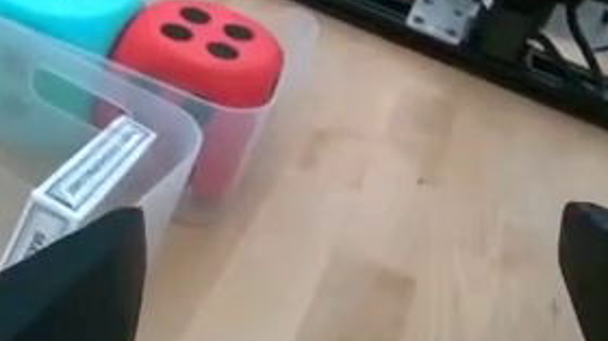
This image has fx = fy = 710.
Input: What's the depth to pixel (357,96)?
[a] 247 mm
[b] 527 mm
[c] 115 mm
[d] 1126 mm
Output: [b]
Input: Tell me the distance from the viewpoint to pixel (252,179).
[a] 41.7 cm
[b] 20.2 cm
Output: [a]
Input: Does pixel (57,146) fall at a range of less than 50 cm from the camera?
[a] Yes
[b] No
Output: [a]
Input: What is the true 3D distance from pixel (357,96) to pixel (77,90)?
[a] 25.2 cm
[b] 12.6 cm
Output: [a]
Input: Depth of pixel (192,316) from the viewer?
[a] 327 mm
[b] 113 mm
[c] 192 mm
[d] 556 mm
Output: [a]
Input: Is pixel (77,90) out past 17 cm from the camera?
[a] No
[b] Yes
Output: [b]
